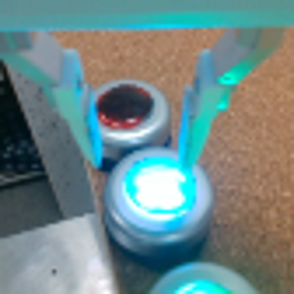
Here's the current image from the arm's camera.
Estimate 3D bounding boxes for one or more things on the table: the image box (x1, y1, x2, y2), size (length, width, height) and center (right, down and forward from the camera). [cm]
1. silver round push light: [105, 147, 214, 259], [6.7, 6.0, 4.6], [0.6, 3.9, 23.3] cm

